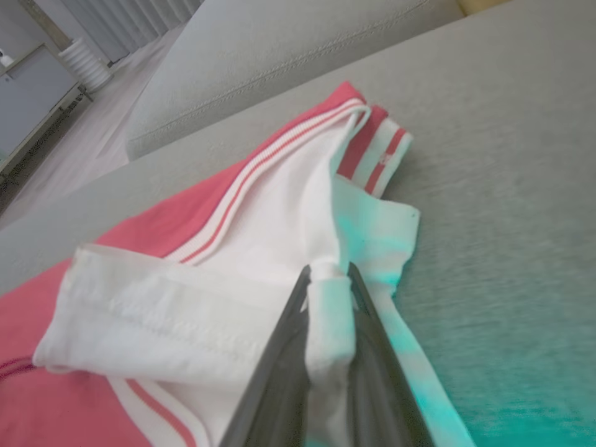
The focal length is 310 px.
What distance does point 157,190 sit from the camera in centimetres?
24.9

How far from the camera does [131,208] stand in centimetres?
24.9

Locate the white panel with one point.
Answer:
[208, 291]

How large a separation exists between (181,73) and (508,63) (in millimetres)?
494

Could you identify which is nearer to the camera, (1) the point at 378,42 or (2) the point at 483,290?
(2) the point at 483,290

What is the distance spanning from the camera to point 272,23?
46.8 centimetres

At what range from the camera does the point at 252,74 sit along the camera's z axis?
0.438 m

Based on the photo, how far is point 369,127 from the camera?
0.408ft

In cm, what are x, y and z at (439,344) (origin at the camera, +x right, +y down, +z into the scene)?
(4.2, 3.6, 8.4)

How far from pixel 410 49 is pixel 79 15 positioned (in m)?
4.233

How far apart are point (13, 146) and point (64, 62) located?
0.977 meters

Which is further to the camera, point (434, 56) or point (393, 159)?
point (434, 56)

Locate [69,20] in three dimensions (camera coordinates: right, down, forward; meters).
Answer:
(-2.177, -1.931, 3.149)

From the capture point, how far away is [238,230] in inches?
5.16

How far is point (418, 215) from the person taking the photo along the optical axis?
0.364 ft

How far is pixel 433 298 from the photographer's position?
0.093 metres

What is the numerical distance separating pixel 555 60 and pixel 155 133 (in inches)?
19.54

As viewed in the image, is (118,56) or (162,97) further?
(118,56)
